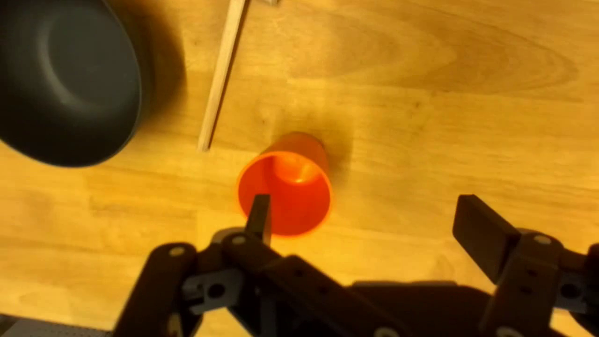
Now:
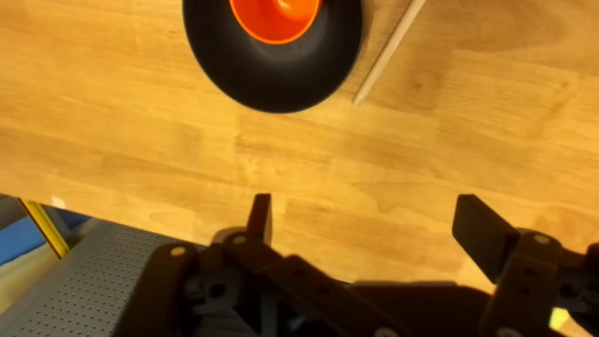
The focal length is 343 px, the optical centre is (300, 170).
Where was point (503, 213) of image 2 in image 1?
[398, 256]
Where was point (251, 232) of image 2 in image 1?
on the gripper
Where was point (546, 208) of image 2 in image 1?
[442, 245]
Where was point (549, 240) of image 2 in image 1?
on the gripper
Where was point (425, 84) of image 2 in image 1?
[270, 120]
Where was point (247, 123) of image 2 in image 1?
[96, 183]
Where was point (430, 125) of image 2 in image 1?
[290, 165]
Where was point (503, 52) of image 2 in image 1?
[342, 76]
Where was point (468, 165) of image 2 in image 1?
[343, 205]
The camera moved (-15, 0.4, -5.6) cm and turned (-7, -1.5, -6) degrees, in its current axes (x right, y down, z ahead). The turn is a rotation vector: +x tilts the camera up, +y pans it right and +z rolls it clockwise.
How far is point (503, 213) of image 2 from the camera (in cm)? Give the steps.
Same point in image 1: (398, 256)
Lens distortion: small
With the camera's turn undone = (398, 256) rotated by (7, 1.5, 6) degrees = (398, 223)
Shift in x = 398 - 503 = -105 px
Pixels from centre = 398 - 300 = 98 px
Depth = (focal length × move right - pixels from centre × move ahead) / shift = (343 × (-15) - 98 × (-5.6)) / (-105) = (-5145 - (-548.8)) / (-105) = -4596.2 / (-105) = 43.8 cm
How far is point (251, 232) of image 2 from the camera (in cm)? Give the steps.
Same point in image 1: it moves with the camera, so can't triangulate
Depth by eye ≈ 12.2 cm
